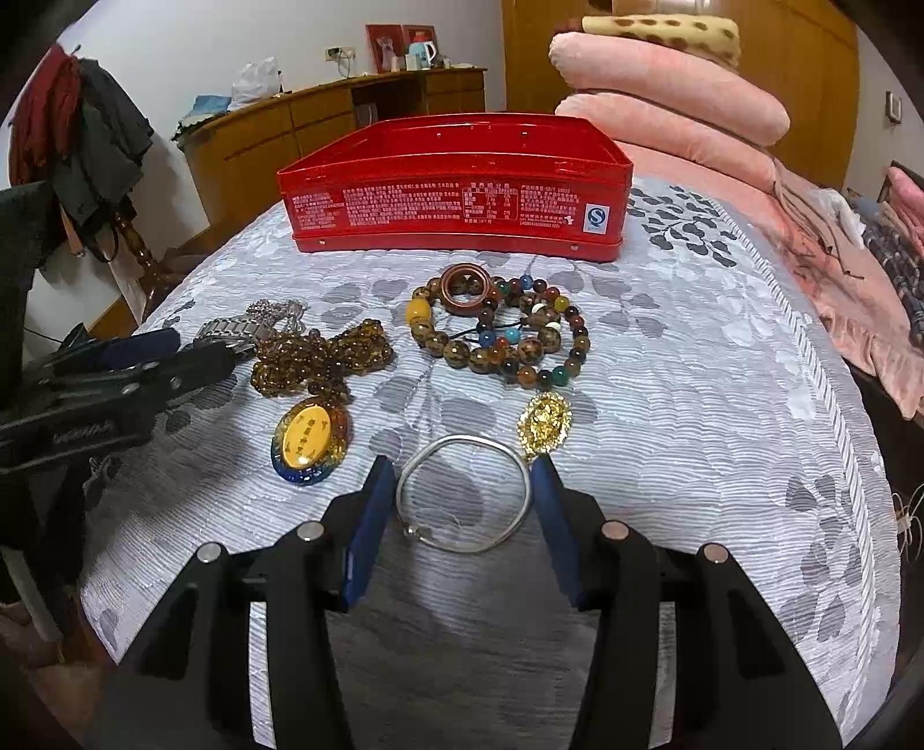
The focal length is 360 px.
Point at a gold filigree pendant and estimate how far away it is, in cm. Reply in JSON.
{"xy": [544, 424], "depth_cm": 13.3}
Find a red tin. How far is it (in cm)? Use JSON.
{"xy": [457, 197], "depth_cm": 19.7}
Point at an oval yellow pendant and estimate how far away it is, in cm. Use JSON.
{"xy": [309, 442], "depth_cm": 12.8}
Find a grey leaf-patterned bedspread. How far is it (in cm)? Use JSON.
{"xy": [693, 404], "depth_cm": 13.6}
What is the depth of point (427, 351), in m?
0.163
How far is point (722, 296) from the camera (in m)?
0.186
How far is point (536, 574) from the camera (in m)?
0.099
